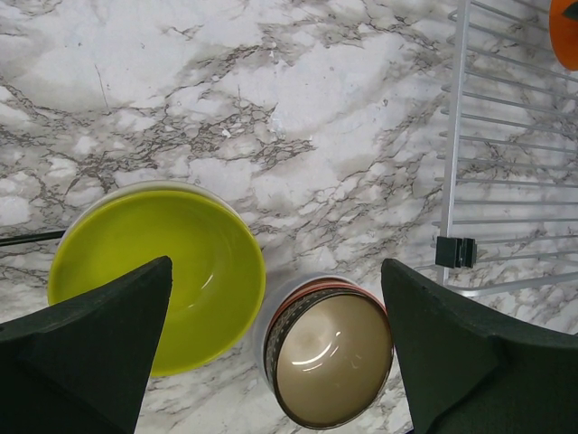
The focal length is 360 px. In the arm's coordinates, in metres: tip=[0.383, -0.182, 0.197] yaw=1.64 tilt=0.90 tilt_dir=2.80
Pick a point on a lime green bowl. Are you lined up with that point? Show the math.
Lime green bowl: at (213, 250)
Spot straight below the gripper: (217, 240)
Error right in the picture: about -0.001 m
Error up in the picture: about -0.008 m
Picture right, in the arm's axes = (cos(yaw), sin(yaw)) = (cos(1.64), sin(1.64)) = (-0.069, 0.998)
Picture up, in the arm's axes = (-sin(yaw), cos(yaw)) = (-0.998, -0.069)
Move = error right * picture right + error up * picture up = -0.001 * (-0.069, 0.998) + (-0.008) * (-0.998, -0.069) = (0.008, 0.000) m
New position = tip + move = (0.383, -0.182) + (0.008, 0.000) = (0.391, -0.182) m
Length of the move = sqrt(0.008^2 + 0.000^2) = 0.008 m
Lined up (within 0.02 m)? 0.008 < 0.02, so yes
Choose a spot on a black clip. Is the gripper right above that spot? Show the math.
Black clip: at (454, 252)
Spot straight below the gripper: (217, 240)
Error right in the picture: about 0.238 m
Error up in the picture: about -0.028 m
Picture right, in the arm's axes = (cos(yaw), sin(yaw)) = (cos(1.64), sin(1.64)) = (-0.069, 0.998)
Picture up, in the arm's axes = (-sin(yaw), cos(yaw)) = (-0.998, -0.069)
Move = error right * picture right + error up * picture up = 0.238 * (-0.069, 0.998) + (-0.028) * (-0.998, -0.069) = (0.012, 0.239) m
New position = tip + move = (0.383, -0.182) + (0.012, 0.239) = (0.395, 0.057) m
Length of the move = sqrt(0.012^2 + 0.239^2) = 0.239 m
Lined up (within 0.02 m)? 0.239 >= 0.02, so no
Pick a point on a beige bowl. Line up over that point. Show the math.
Beige bowl: at (330, 345)
Spot straight below the gripper: (217, 240)
Error right in the picture: about 0.118 m
Error up in the picture: about -0.112 m
Picture right, in the arm's axes = (cos(yaw), sin(yaw)) = (cos(1.64), sin(1.64)) = (-0.069, 0.998)
Picture up, in the arm's axes = (-sin(yaw), cos(yaw)) = (-0.998, -0.069)
Move = error right * picture right + error up * picture up = 0.118 * (-0.069, 0.998) + (-0.112) * (-0.998, -0.069) = (0.104, 0.125) m
New position = tip + move = (0.383, -0.182) + (0.104, 0.125) = (0.487, -0.057) m
Length of the move = sqrt(0.104^2 + 0.125^2) = 0.163 m
Lined up before moving (within 0.02 m)? 0.163 >= 0.02, so no
